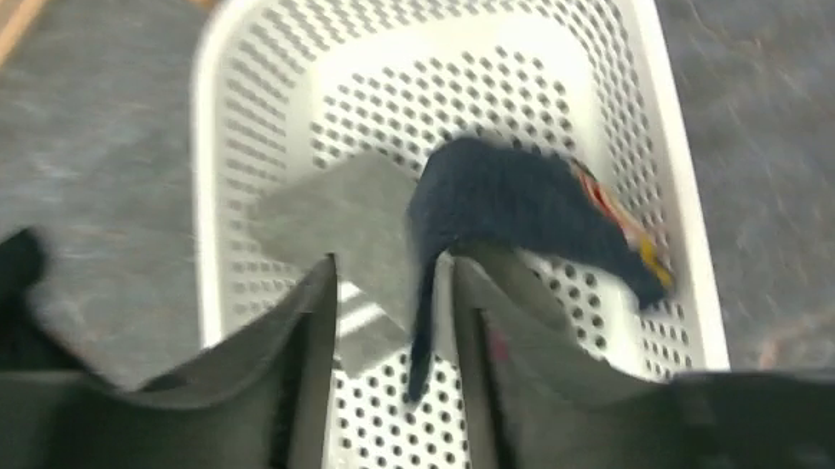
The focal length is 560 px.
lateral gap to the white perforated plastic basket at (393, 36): Left by 0.2 centimetres
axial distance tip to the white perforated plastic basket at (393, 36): 23.7 centimetres
